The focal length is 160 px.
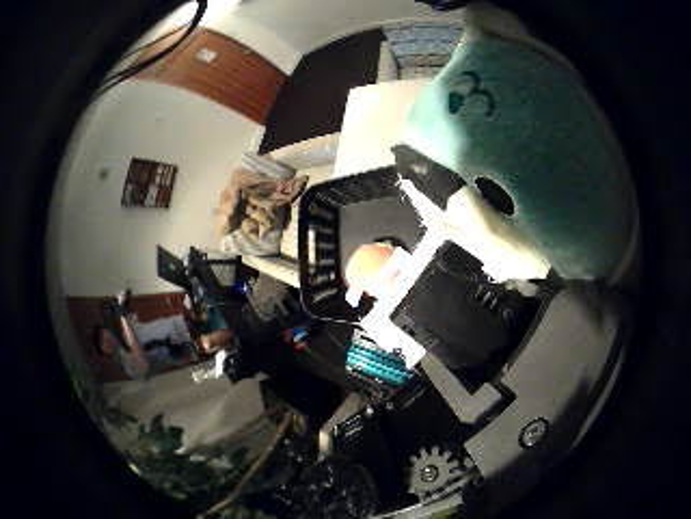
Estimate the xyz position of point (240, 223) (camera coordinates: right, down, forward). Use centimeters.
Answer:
(-57.9, -18.1, 83.5)

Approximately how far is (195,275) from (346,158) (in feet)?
4.073

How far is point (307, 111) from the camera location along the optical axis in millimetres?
1658

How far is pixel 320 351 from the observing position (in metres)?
1.340

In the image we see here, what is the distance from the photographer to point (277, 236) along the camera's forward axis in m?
1.057

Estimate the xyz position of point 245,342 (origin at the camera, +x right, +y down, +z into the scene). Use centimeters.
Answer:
(-45.4, 41.2, 63.8)

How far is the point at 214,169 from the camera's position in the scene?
168.2 centimetres

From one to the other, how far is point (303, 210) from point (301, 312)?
2.614 feet

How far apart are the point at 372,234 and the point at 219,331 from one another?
796 millimetres

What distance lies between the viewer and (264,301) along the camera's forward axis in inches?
47.07

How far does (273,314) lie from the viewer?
1.165 meters

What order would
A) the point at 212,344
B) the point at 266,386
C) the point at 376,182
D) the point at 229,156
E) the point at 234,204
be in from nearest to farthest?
1. the point at 376,182
2. the point at 212,344
3. the point at 234,204
4. the point at 266,386
5. the point at 229,156

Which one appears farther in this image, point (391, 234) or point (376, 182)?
point (391, 234)

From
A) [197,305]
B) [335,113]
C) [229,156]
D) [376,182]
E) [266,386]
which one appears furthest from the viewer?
[229,156]

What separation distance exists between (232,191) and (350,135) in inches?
26.53

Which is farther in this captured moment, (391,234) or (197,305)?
(197,305)

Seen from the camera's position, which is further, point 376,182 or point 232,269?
point 232,269

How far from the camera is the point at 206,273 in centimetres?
87.1

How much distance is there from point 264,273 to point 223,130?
2203 mm

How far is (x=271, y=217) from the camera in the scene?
35.56 inches

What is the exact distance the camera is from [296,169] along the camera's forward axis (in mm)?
1045

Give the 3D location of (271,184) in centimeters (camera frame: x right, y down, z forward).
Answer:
(-42.8, -42.7, 89.4)

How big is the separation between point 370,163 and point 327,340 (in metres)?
1.355
